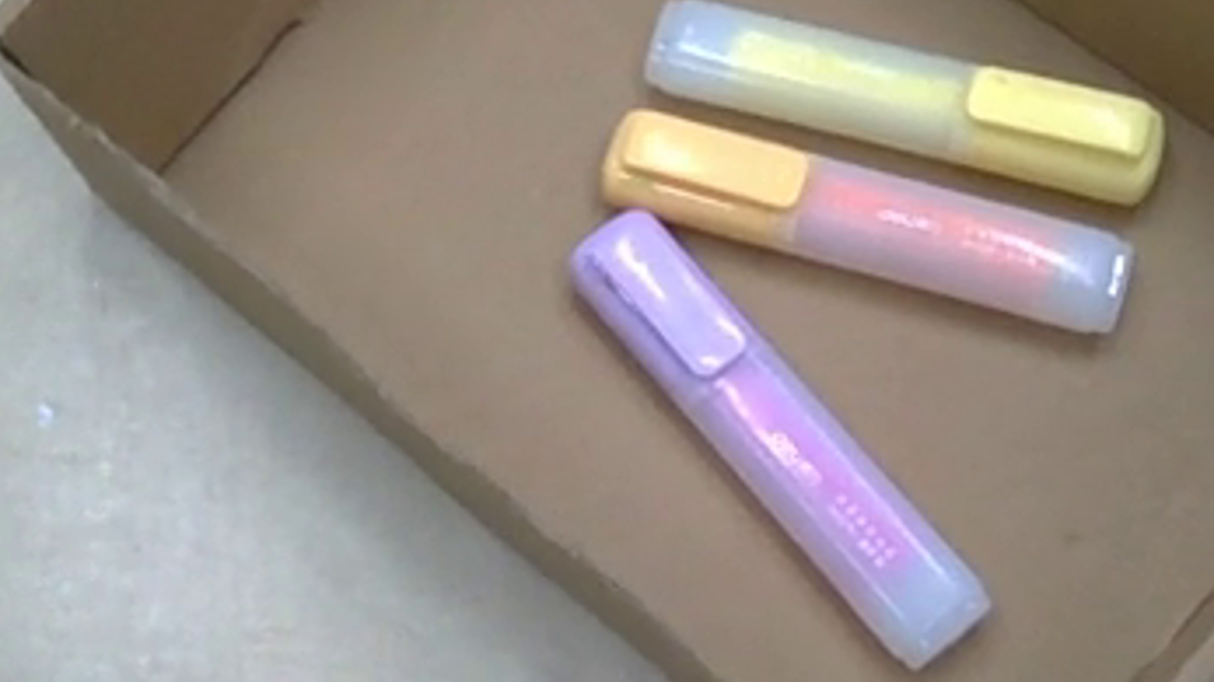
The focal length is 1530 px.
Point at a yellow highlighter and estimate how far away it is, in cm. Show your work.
Pixel: (907, 99)
Opposite edges: (657, 36), (1155, 161)
Apparent size = sqrt((1155 - 657)**2 + (161 - 36)**2) = 513 px
Physical size ~ 11.5 cm
Depth = focal length * physical size / apparent size = 1530 * 11.5 / 513 = 34.3 cm
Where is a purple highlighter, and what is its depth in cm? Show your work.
Pixel: (774, 435)
Opposite edges: (593, 234), (955, 642)
Apparent size = sqrt((955 - 593)**2 + (642 - 234)**2) = 545 px
Physical size ~ 11.6 cm
Depth = focal length * physical size / apparent size = 1530 * 11.6 / 545 = 32.6 cm
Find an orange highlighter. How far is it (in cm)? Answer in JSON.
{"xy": [865, 218], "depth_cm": 33.2}
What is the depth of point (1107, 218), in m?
0.347
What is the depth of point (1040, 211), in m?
0.347
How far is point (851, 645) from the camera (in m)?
0.318
